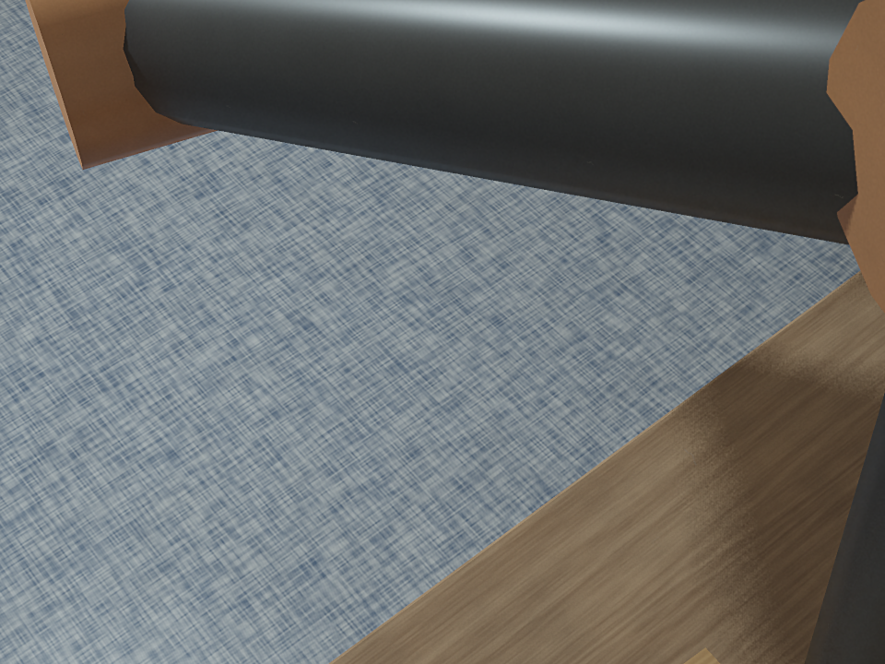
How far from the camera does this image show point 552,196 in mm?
1917

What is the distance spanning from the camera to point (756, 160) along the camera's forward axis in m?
0.310

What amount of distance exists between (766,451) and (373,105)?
0.389m

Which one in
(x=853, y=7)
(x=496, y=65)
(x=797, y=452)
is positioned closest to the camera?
(x=853, y=7)

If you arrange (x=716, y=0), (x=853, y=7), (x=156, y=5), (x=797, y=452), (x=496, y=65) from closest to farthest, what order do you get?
(x=853, y=7)
(x=716, y=0)
(x=496, y=65)
(x=156, y=5)
(x=797, y=452)

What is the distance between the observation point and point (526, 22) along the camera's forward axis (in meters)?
0.361

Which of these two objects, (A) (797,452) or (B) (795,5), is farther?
(A) (797,452)

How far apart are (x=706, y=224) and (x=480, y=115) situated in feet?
5.071

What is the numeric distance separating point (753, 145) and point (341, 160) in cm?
167.8

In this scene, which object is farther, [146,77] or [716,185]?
[146,77]

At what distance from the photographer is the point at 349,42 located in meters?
0.414

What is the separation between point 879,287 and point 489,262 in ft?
5.106

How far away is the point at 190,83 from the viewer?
49.0 cm

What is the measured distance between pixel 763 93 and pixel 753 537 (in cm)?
43.3

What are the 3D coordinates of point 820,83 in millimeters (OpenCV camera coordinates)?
(76, -50, 293)

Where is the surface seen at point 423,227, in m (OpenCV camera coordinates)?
(-0.024, -0.136, 1.888)

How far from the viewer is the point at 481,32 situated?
0.372 m

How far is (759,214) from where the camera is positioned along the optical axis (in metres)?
0.323

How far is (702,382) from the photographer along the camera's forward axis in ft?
5.679

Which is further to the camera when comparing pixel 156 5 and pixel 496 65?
pixel 156 5

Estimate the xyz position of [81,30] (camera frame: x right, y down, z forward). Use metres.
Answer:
(-0.127, -0.106, 0.513)

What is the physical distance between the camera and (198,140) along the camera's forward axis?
1991 millimetres

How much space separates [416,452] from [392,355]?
0.468 feet
